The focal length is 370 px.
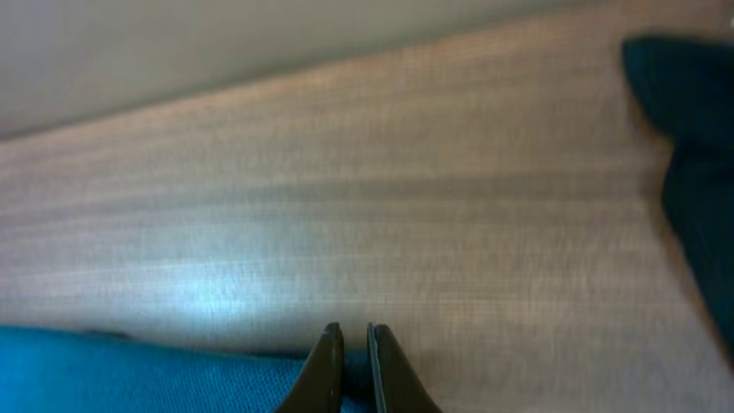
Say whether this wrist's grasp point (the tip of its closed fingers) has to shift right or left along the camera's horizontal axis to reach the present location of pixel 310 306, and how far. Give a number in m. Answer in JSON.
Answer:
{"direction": "left", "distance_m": 0.031}

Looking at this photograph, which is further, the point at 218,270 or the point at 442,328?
the point at 218,270

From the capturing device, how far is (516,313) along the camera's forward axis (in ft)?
0.609

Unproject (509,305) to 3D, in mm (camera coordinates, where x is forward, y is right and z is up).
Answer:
(188, 74, -51)

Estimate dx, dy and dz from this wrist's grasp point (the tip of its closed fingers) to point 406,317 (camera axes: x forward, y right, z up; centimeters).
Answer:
(10.7, 2.4, -2.6)

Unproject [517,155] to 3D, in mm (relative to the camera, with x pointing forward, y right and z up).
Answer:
(210, 87, 28)

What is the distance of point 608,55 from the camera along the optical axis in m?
0.211

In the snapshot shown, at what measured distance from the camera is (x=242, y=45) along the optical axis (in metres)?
0.256

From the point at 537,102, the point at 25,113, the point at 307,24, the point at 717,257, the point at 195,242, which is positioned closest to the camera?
the point at 717,257

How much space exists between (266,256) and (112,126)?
21.0 centimetres

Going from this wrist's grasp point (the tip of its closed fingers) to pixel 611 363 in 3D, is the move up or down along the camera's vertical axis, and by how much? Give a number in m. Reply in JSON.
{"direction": "down", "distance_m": 0.037}

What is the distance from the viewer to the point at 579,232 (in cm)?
18.8

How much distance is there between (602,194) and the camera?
0.623 feet

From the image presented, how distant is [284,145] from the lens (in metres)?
0.262

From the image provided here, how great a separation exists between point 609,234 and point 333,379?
0.574 feet

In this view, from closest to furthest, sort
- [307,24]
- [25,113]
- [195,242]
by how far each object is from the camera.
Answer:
[307,24] < [195,242] < [25,113]

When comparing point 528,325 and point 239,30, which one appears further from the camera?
point 239,30

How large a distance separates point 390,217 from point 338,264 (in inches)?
1.64

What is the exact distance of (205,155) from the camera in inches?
11.11

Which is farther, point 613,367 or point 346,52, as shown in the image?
point 346,52

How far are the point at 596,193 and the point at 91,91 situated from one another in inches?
14.64

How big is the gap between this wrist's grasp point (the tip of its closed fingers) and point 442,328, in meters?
0.112

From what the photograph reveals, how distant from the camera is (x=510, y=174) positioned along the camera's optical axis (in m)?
0.208

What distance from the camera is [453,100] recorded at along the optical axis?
9.16 inches

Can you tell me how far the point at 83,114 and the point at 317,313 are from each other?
0.961ft

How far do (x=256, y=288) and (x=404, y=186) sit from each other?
0.370 feet

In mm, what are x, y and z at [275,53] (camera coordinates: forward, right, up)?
(266, -63, 109)
